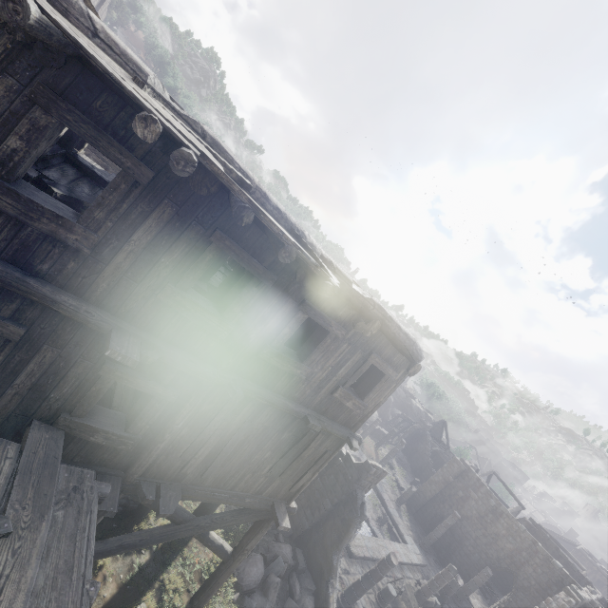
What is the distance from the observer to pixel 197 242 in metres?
4.62

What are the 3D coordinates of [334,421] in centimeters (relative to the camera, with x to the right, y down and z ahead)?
(80, 303, 786)

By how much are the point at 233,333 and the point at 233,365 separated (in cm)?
71

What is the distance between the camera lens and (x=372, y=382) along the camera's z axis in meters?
7.82

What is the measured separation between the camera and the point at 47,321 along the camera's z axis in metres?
4.23

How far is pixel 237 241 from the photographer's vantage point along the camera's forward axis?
4879 mm

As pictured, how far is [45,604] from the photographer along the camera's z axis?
114 inches

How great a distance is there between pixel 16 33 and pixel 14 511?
499 cm

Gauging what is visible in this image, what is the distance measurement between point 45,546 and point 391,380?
6936 millimetres

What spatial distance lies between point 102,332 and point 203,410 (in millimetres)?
2451

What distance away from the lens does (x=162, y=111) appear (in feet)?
10.8

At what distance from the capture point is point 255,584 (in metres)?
10.7

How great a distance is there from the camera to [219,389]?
5.88m

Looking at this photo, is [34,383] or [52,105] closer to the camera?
[52,105]

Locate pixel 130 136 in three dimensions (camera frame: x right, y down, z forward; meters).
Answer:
(-2.14, -2.07, 3.75)

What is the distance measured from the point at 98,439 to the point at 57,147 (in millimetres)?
7916

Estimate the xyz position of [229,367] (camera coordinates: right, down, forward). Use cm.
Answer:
(-142, 120, 577)

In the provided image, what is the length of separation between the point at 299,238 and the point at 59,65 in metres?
3.43

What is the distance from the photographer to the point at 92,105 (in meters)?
3.50

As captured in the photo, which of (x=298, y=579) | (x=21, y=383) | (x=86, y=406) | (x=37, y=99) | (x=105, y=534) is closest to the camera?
(x=37, y=99)

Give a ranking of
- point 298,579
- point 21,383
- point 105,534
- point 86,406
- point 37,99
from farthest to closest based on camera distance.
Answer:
point 298,579 → point 105,534 → point 86,406 → point 21,383 → point 37,99

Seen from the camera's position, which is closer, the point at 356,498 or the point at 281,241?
the point at 281,241

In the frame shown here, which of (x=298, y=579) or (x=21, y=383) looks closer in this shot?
(x=21, y=383)
